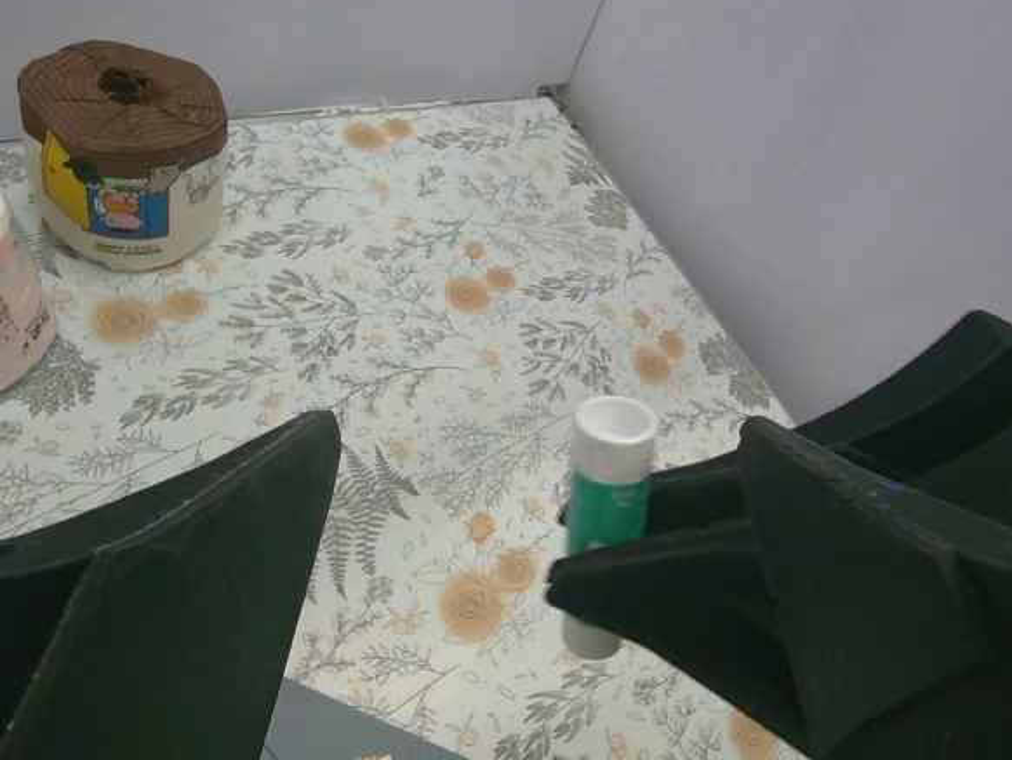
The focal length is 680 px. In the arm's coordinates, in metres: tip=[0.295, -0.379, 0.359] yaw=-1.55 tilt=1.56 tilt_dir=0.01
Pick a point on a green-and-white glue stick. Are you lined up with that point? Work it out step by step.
Green-and-white glue stick: pixel (616, 428)
Spot straight below the gripper: (312, 711)
Offset right in the image ≈ 0.018 m
Offset up in the image ≈ 0.003 m
Image right, in the arm's axes = (cos(yaw), sin(yaw)) = (cos(-1.55), sin(-1.55)) = (0.021, -1.000)
Image up, in the arm's axes = (-sin(yaw), cos(yaw)) = (1.000, 0.021)
Move = offset right · image right + offset up · image up = 0.018 · (0.021, -1.000) + 0.003 · (1.000, 0.021) = (0.003, -0.018) m
Goal = tip + move = (0.295, -0.379) + (0.003, -0.018) = (0.298, -0.397) m
Length of the move = √(0.003² + (-0.018)²) = 0.018 m
Lined up (within 0.02 m)? 0.018 < 0.02, so yes
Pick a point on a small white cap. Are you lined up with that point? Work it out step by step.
Small white cap: pixel (585, 639)
Spot straight below the gripper: (312, 711)
Offset right in the image ≈ 0.034 m
Offset up in the image ≈ -0.028 m (measured parallel to the ground, though from here the point appears above the landing spot)
Image right, in the arm's axes = (cos(yaw), sin(yaw)) = (cos(-1.55), sin(-1.55)) = (0.021, -1.000)
Image up, in the arm's axes = (-sin(yaw), cos(yaw)) = (1.000, 0.021)
Move = offset right · image right + offset up · image up = 0.034 · (0.021, -1.000) + (-0.028) · (1.000, 0.021) = (-0.027, -0.035) m
Goal = tip + move = (0.295, -0.379) + (-0.027, -0.035) = (0.268, -0.414) m
Length of the move = √((-0.027)² + (-0.035)²) = 0.044 m
Lined up (within 0.02 m)? 0.044 ≥ 0.02, so no
